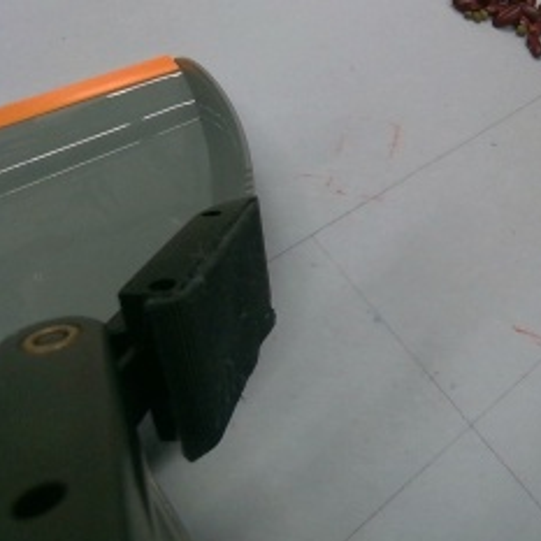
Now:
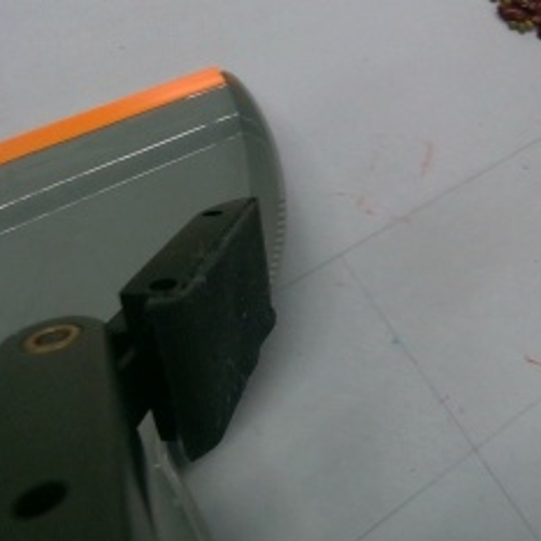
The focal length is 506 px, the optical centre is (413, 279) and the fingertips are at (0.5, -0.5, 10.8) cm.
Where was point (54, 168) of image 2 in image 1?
out of view
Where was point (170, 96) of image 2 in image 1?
[119, 84]
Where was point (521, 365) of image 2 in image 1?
[509, 336]
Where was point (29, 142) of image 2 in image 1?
out of view
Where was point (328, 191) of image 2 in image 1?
[295, 173]
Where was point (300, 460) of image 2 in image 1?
[284, 451]
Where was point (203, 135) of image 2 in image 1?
[157, 121]
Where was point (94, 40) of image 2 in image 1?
[32, 30]
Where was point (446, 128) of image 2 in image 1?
[412, 110]
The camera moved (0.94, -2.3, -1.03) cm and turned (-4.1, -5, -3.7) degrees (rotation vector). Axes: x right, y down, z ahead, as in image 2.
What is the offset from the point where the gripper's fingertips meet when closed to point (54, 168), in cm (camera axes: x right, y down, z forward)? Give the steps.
Same point in image 1: out of view, so can't triangulate
Depth ~ 20.9 cm
Right of the camera ~ -15.0 cm
Down from the camera ~ -4.6 cm
Offset = (right, down, depth) - fingertips = (-15.0, -4.6, 20.9) - (0.5, -0.5, 10.8) = (-15.5, -4.1, 10.1) cm
If I closed now, would that point be between the fingertips? no
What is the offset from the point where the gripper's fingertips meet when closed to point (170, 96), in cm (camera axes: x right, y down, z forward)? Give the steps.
Same point in image 1: (119, 84)
Lens distortion: small
Corrected for the turn = (119, 84) rotated by (4.1, 5, 3.7) degrees = (181, 34)
Disparity in y = 34 - 96 = -62 px
Pixels from centre = 34 - 279 = -245 px
Depth = (focal length * move down - pixels from centre * move ahead) / disparity = (506 * (-2.3) - (-245) * (-1.03)) / (-62) = (-1163.8 - 252.35) / (-62) = -1416.15 / (-62) = 22.8 cm
Right of the camera = (x - centre x) * depth / focal length = (170 - 413) * 22.8 / 506 = -10.9 cm
Down from the camera = (y - centre y) * depth / focal length = (96 - 279) * 22.8 / 506 = -8.2 cm
Offset = (right, down, depth) - fingertips = (-10.9, -8.2, 22.8) - (0.5, -0.5, 10.8) = (-11.4, -7.7, 12.0) cm
If I closed now, would that point be between the fingertips? no
